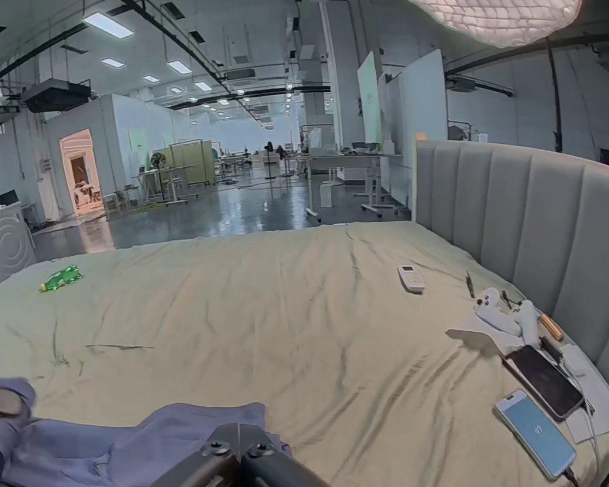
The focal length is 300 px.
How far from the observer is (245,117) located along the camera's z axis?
7.09m

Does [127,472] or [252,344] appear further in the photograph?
[252,344]

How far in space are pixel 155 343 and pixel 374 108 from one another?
420.8cm

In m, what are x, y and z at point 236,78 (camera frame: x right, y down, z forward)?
(-1.542, -4.441, 7.074)

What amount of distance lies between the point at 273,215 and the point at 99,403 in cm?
366.2

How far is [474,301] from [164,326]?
70.4 centimetres

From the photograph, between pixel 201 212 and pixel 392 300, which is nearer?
pixel 392 300

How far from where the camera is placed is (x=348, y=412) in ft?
1.15

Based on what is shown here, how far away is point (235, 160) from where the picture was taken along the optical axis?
6.88 metres

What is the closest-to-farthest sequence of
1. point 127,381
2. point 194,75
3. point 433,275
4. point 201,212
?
point 127,381 < point 433,275 < point 201,212 < point 194,75

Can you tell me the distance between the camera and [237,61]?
277.66 inches

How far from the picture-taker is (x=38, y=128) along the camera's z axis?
17.171ft

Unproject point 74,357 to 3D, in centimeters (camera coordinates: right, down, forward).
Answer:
(-44.9, 21.2, 42.6)

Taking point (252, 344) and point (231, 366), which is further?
point (252, 344)

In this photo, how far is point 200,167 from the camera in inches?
261.36

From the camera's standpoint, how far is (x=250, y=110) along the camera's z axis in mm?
7037

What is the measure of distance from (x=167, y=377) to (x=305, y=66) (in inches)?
319.21

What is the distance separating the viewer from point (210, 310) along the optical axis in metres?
0.61

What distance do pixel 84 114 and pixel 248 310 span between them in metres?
8.04

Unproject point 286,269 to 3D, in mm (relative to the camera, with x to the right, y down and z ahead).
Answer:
(-49, 71, 826)

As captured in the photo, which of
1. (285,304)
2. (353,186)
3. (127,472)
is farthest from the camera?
(353,186)

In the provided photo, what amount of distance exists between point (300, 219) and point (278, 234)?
2470mm

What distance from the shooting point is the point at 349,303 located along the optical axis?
0.63 metres
